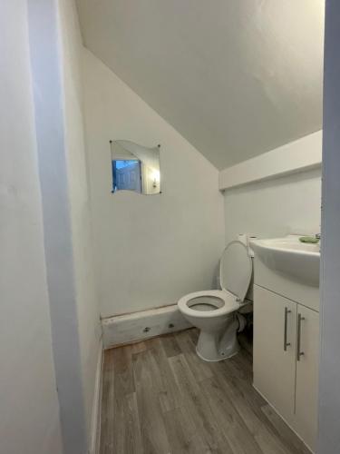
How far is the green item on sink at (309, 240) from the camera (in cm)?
110.6
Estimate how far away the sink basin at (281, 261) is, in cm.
89.1
